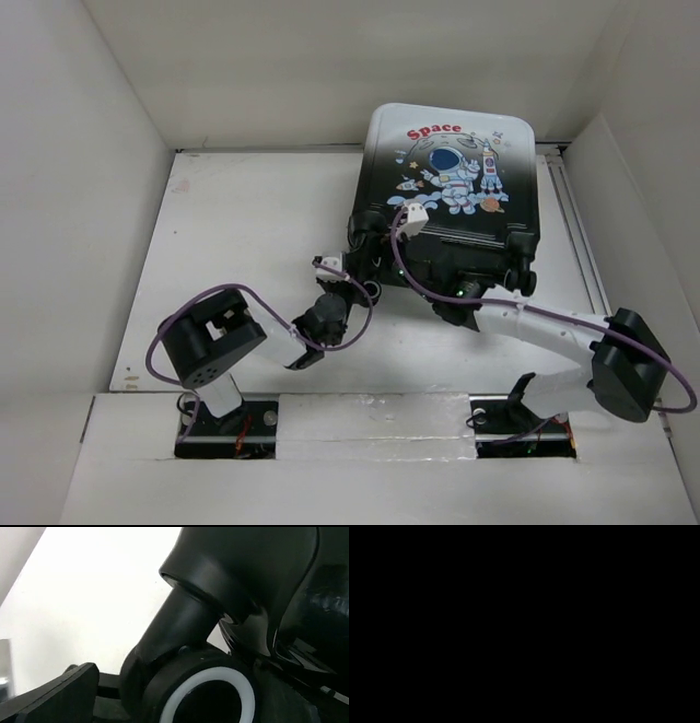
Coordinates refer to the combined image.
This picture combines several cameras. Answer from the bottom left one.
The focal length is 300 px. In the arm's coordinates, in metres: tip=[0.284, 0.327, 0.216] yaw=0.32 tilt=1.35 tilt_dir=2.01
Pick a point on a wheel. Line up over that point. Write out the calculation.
Wheel: pixel (207, 711)
Where the gripper would land: (173, 663)
Error right in the image ~ 0.023 m
Error up in the image ~ -0.027 m
Image right, in the arm's axes = (cos(yaw), sin(yaw)) = (cos(0.32), sin(0.32)) = (0.949, 0.315)
Image up, in the arm's axes = (-sin(yaw), cos(yaw)) = (-0.315, 0.949)
Move = error right * image right + error up * image up = 0.023 * (0.949, 0.315) + (-0.027) * (-0.315, 0.949) = (0.030, -0.018) m
Goal = tip + move = (0.284, 0.327) + (0.030, -0.018) = (0.314, 0.309) m
Distance to move = sqrt(0.030**2 + (-0.018)**2) = 0.035 m
Lined up before the move (within 0.02 m)? 0.035 >= 0.02, so no
